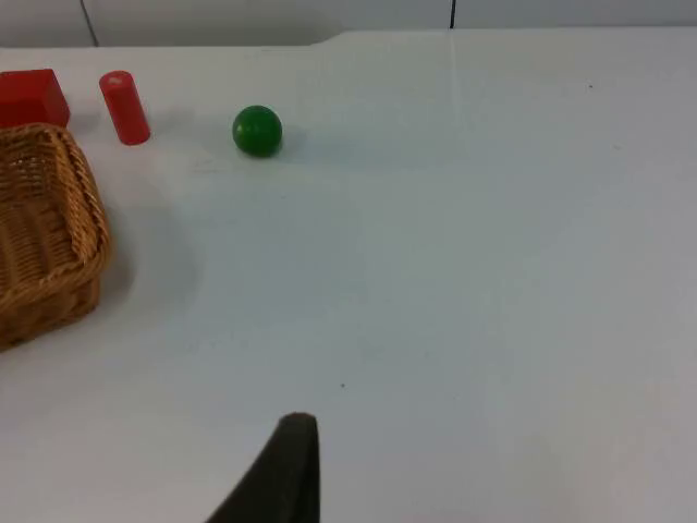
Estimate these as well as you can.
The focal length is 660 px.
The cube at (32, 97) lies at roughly 57.4 cm from the camera.
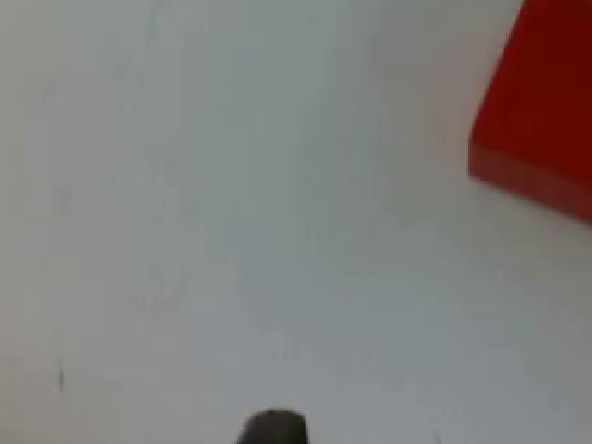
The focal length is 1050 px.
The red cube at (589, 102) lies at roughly 25.8 cm from the camera.
